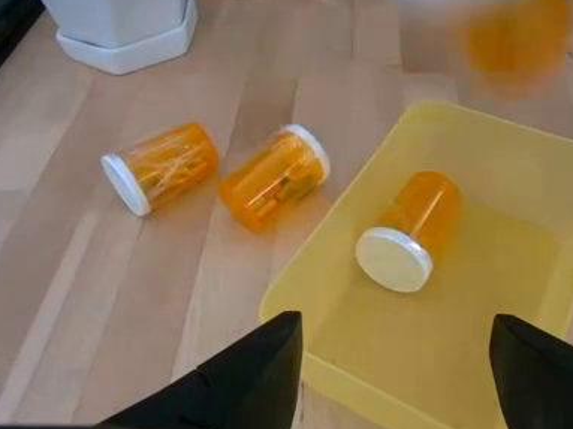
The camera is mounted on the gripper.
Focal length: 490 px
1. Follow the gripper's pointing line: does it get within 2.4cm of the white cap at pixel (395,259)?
Nope
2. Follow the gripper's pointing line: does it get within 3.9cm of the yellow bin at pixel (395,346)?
Nope
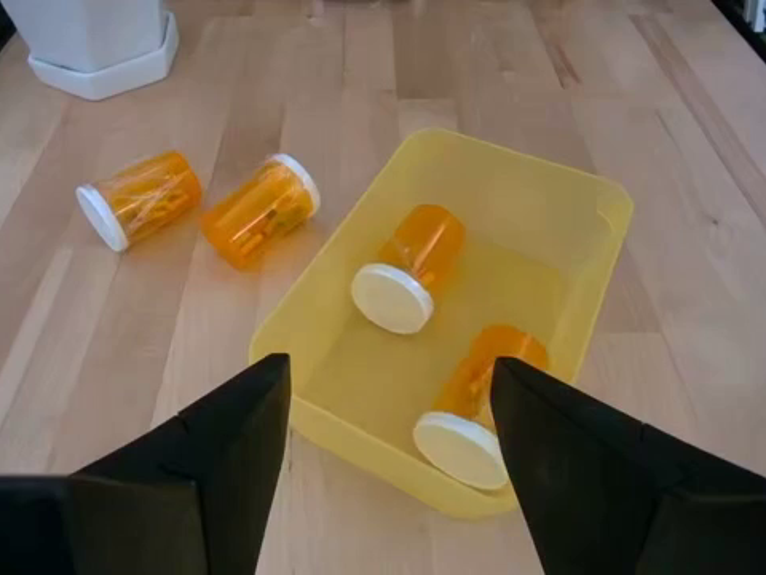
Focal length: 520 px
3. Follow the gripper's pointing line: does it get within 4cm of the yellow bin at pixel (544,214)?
Nope
